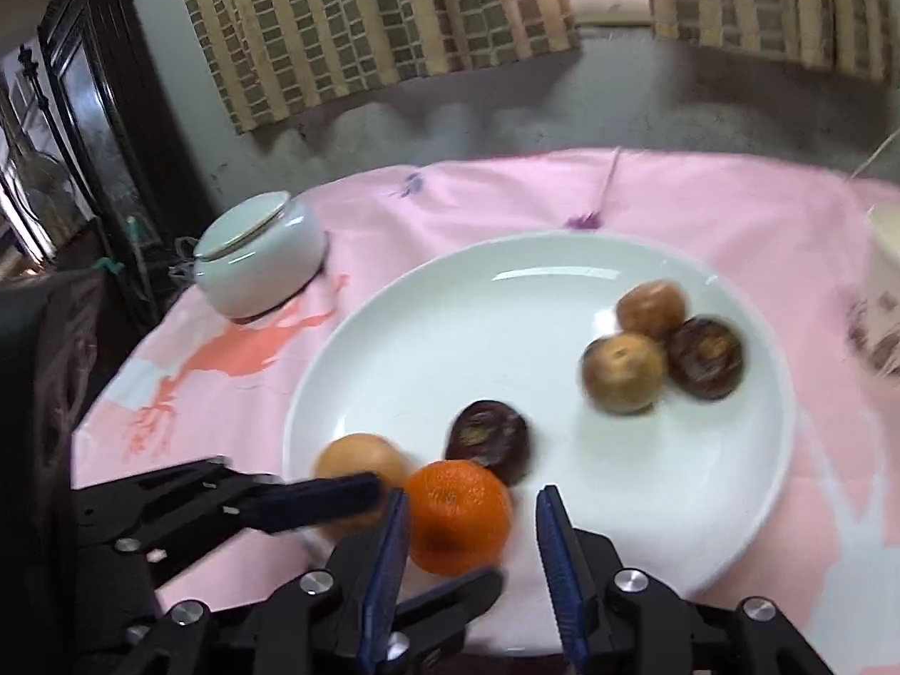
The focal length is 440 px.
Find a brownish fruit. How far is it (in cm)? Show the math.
Location: (623, 368)
Edge pixels: (615, 335), (634, 411)
Apparent size = √((634 − 615)² + (411 − 335)²) = 78 px
True size ≈ 3.7 cm
Distance = focal length × true size / apparent size = 440 × 3.7 / 78 = 20.9 cm
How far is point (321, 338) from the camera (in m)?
0.318
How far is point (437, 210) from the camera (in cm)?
39.4
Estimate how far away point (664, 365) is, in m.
0.203
